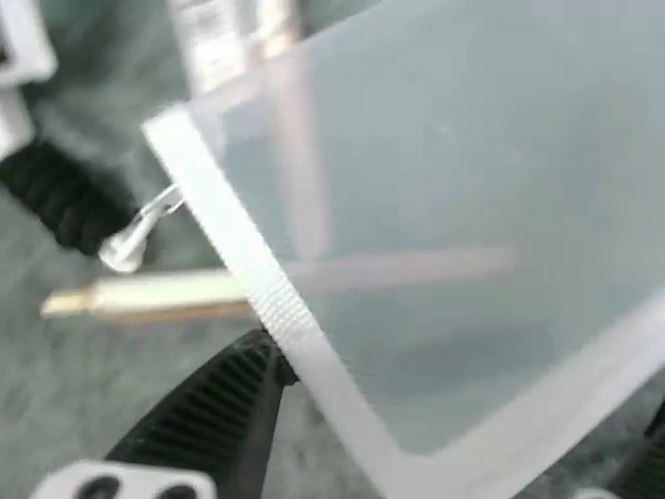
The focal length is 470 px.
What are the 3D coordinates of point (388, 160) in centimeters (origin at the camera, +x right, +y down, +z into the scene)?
(1.5, -2.8, 14.6)

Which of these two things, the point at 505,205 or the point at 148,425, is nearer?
the point at 148,425

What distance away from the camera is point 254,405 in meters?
0.107

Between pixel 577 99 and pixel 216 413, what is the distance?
0.140 meters

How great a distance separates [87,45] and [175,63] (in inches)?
1.03

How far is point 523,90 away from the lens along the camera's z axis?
0.482 feet

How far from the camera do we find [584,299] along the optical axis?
15.5 cm

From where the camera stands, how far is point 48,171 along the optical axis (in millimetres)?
141

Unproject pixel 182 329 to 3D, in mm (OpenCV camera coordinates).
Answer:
(-54, 27, 158)

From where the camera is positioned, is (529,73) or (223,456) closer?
(223,456)

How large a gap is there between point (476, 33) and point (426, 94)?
0.023 meters

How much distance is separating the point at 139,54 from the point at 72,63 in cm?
2.1

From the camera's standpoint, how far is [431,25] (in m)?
0.142

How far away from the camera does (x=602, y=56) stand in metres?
0.148

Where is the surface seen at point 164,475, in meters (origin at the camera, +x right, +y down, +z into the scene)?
(-0.029, 0.037, 0.078)

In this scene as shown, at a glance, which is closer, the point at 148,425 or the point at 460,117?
the point at 148,425

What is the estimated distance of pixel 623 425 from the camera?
0.555ft

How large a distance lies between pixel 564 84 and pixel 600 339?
0.273 ft

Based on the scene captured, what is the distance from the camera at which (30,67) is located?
0.456 ft

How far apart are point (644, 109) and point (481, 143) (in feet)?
0.181

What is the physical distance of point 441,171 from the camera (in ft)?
0.488
